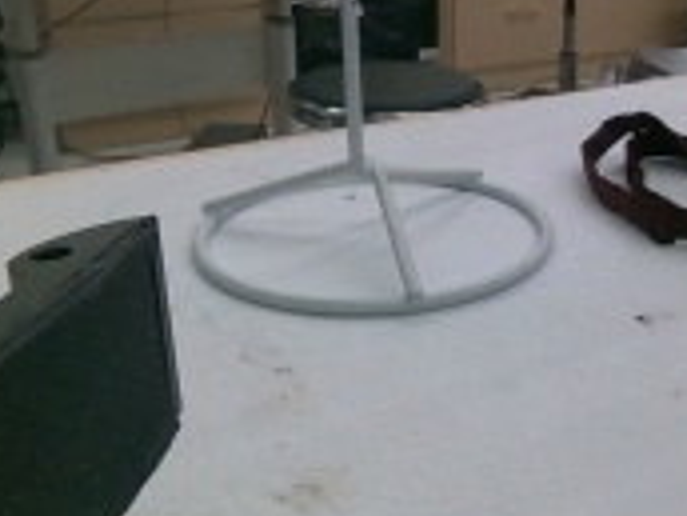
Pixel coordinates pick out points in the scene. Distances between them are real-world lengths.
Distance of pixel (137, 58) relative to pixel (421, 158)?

1.591 meters

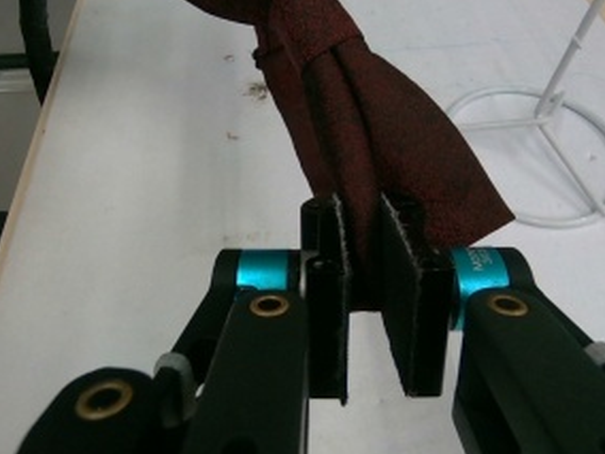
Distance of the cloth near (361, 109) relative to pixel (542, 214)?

0.249 meters

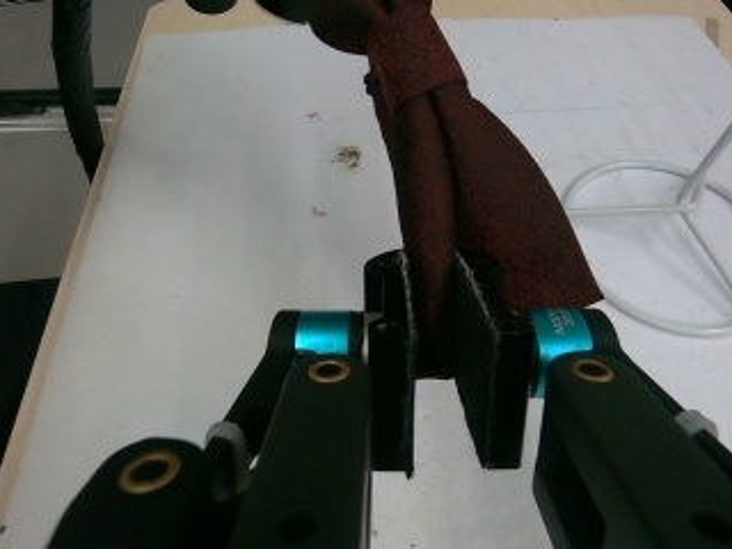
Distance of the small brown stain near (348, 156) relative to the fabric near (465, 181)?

0.252 meters

